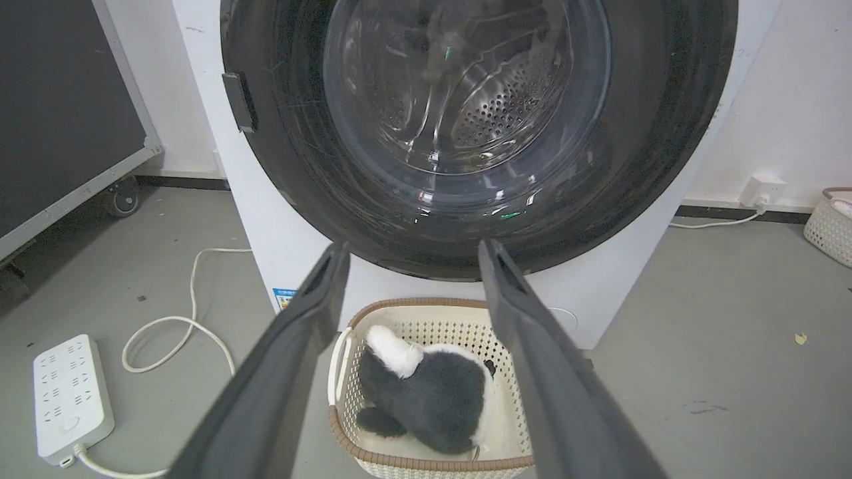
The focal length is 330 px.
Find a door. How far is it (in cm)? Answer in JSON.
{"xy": [639, 133], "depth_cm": 32.7}
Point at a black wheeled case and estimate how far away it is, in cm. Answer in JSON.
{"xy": [66, 100], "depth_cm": 74.3}
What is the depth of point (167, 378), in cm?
58.4
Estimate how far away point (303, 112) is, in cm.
36.9
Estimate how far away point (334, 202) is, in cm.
41.3
